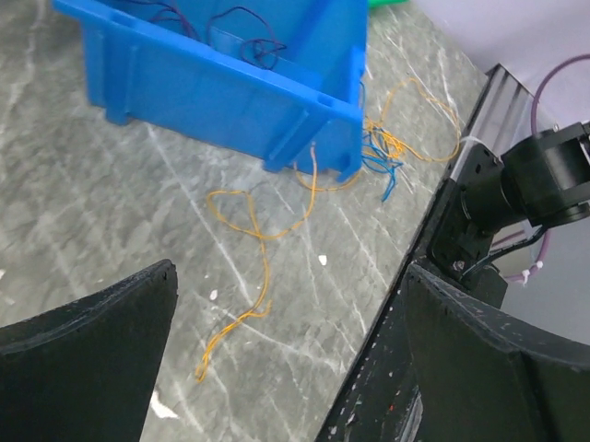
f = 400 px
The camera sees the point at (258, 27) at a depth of 390 mm.
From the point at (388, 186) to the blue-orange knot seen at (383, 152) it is 42 mm.
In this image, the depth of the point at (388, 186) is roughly 433 mm.
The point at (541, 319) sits 465 mm from the camera.
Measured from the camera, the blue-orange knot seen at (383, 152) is 447 mm away.
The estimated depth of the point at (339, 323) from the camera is 355 mm.
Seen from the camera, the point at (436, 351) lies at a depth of 108 mm.
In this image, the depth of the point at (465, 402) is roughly 88 mm.
